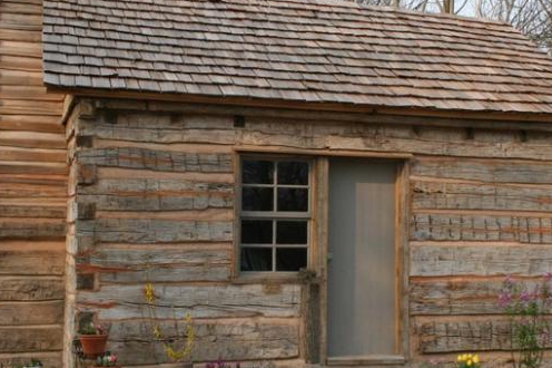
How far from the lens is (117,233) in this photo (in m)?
8.61

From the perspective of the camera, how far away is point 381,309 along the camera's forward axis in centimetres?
952

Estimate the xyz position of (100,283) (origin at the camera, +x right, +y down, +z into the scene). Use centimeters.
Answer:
(-170, 97, 852)

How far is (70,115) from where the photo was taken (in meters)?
9.57

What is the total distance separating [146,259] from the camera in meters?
8.67

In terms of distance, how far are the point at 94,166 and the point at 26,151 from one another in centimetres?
243

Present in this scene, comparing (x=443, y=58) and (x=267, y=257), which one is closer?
(x=267, y=257)

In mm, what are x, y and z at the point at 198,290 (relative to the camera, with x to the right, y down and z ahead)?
(-777, 1068, 8794)

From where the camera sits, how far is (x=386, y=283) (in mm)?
9550

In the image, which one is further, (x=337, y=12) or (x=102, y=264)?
(x=337, y=12)

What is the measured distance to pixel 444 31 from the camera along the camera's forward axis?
1180 centimetres

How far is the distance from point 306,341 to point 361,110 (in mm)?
2487

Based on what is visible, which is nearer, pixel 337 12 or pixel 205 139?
pixel 205 139

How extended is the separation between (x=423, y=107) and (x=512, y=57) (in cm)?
263

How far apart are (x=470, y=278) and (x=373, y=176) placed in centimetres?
156

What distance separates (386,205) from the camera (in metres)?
9.57

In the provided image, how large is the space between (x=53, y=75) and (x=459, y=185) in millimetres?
4489

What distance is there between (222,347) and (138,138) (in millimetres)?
2253

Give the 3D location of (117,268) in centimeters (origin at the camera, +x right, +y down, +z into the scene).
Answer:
(-155, 82, 858)

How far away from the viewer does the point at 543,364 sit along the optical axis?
983 centimetres

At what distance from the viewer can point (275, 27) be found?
35.4 feet
